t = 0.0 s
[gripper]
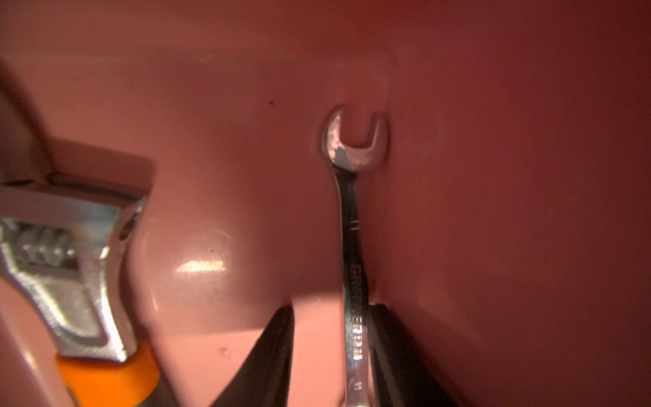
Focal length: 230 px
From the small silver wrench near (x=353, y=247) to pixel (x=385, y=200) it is 0.020 m.
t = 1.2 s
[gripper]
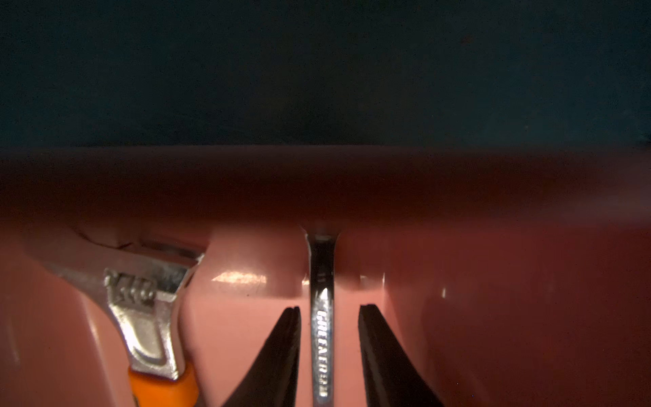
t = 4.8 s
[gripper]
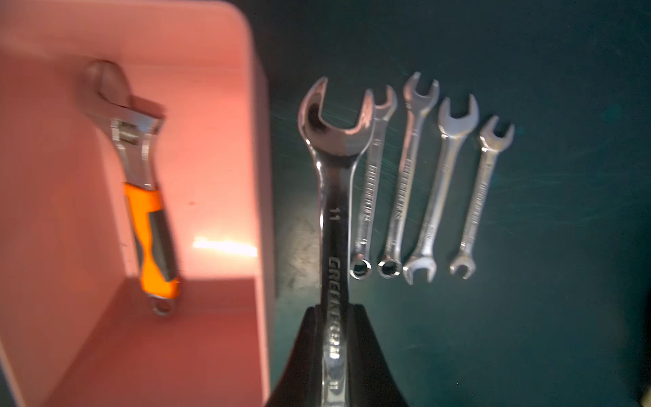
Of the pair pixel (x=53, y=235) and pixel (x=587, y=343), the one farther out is pixel (x=587, y=343).
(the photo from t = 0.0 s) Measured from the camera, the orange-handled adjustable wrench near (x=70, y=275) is 0.063 m away.
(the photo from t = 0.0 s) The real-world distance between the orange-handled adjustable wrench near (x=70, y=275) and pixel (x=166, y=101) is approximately 0.052 m.
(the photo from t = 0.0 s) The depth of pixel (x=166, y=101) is 0.062 m.
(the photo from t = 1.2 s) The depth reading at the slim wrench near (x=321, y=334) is 0.105 m.
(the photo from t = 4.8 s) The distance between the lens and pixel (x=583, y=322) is 0.264 m.
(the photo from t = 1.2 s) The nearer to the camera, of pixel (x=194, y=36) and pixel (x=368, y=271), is pixel (x=194, y=36).
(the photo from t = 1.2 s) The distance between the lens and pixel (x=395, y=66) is 0.085 m.
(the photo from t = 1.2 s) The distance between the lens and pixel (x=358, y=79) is 0.086 m.
